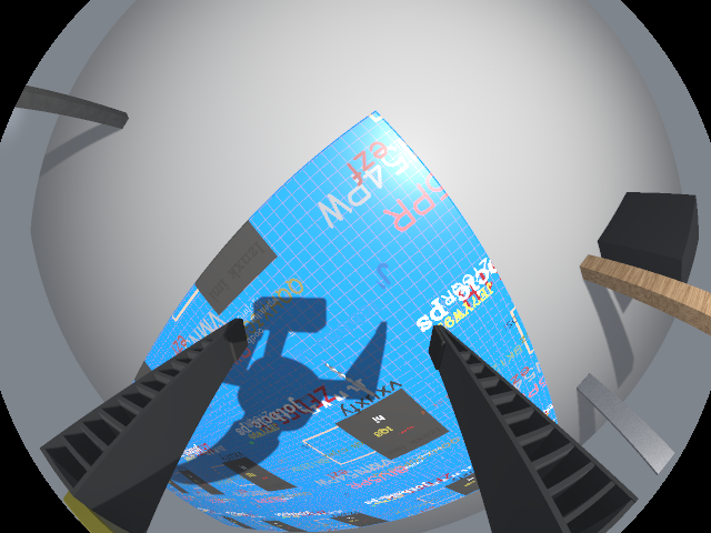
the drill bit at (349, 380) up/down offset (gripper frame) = down: 87 mm
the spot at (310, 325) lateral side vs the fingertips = left
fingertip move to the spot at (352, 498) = right: 5 mm, down: 383 mm, forward: 46 mm
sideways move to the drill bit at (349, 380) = right: 4 mm
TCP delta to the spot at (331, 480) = left: 26 mm, down: 306 mm, forward: 51 mm
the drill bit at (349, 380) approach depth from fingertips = 62 mm
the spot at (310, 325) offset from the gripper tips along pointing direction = 69 mm
